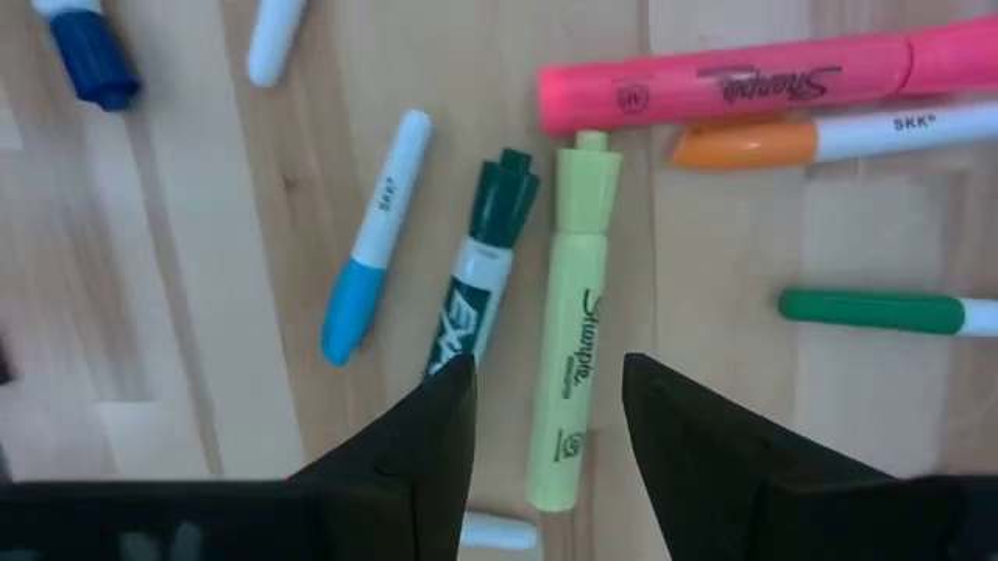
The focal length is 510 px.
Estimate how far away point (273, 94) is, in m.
0.166
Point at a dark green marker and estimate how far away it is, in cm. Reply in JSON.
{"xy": [479, 281], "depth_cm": 15.4}
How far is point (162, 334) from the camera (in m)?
0.193
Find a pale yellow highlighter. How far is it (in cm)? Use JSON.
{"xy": [573, 337], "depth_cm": 15.3}
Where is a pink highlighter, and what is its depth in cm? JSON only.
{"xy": [733, 86], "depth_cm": 13.3}
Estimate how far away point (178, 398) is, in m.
0.199
